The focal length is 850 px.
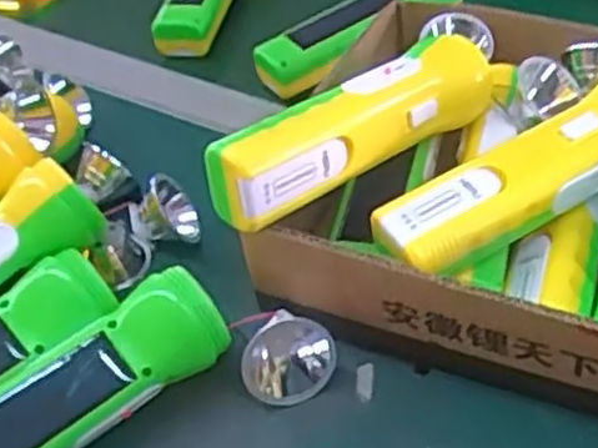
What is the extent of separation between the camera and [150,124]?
2.027 feet

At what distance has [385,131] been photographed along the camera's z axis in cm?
42.1

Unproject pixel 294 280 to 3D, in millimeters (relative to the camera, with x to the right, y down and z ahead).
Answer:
(-2, 27, 414)

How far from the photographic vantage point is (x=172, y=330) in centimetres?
41.9

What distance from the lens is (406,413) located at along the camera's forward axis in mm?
404

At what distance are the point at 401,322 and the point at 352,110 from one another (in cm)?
10.4

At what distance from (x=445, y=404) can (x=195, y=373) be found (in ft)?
0.400

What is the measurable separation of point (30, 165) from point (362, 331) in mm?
196

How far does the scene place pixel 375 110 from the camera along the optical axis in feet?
1.355

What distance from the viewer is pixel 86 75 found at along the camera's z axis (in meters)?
0.676

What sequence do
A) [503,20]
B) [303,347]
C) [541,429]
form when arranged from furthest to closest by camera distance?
[503,20] > [303,347] > [541,429]

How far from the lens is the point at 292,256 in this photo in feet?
1.314

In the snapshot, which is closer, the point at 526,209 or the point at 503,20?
the point at 526,209

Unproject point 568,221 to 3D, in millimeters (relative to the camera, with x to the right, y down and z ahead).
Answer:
(132, -1, 404)

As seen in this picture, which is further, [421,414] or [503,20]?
[503,20]

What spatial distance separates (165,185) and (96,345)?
0.418 ft

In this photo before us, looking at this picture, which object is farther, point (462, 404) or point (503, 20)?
point (503, 20)

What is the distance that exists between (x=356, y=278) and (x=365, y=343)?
5.3 centimetres

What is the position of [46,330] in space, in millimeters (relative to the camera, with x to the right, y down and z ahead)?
(-119, 50, 431)

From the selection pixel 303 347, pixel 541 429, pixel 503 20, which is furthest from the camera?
pixel 503 20

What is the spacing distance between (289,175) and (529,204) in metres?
0.112

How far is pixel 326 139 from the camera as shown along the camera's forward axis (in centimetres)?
39.4

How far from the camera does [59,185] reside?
45.3cm
